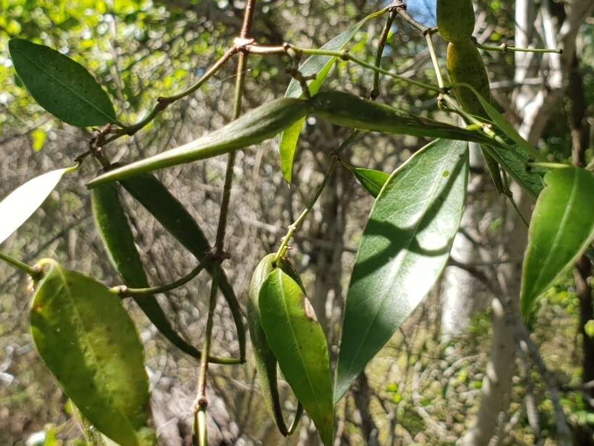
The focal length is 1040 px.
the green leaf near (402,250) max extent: 7.7 cm
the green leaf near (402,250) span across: 2.4 cm
